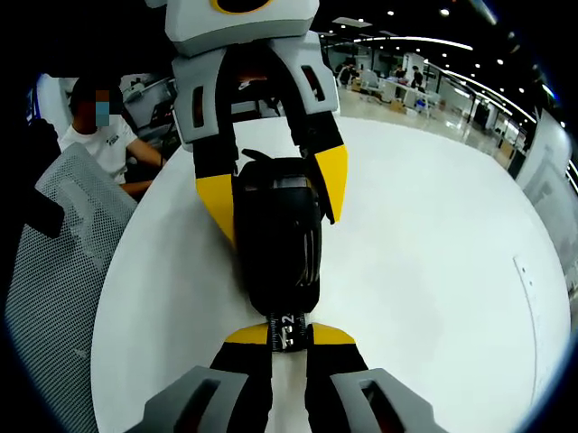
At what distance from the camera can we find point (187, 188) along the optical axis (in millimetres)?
218

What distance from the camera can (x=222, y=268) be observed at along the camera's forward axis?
0.150m

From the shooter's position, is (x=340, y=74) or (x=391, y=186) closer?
(x=391, y=186)

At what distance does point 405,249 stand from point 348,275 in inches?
2.56

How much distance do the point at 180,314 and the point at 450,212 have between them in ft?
1.018

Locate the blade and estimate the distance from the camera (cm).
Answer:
(287, 336), 10.4 cm

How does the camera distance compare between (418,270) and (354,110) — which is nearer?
(418,270)

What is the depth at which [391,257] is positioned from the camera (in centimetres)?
15.0

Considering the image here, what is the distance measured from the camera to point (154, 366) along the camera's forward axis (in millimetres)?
93

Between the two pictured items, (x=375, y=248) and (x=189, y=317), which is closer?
(x=189, y=317)

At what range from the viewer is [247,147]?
0.330 m

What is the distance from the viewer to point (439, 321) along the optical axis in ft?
0.360

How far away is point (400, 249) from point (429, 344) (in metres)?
0.090

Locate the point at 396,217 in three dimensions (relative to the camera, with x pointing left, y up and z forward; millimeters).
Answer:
(-109, 12, 177)

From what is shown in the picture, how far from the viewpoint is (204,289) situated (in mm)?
138

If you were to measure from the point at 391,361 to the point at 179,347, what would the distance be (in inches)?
6.18

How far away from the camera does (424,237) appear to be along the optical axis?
0.160 metres

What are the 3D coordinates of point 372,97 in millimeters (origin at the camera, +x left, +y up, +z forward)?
(-1857, 3008, 3314)
